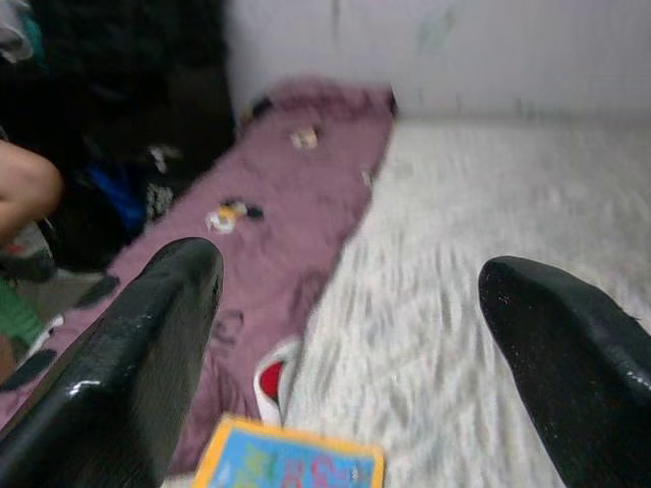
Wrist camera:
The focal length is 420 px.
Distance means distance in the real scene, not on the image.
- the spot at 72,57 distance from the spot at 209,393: 107 cm
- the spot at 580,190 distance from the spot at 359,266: 56 cm
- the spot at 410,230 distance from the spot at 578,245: 30 cm
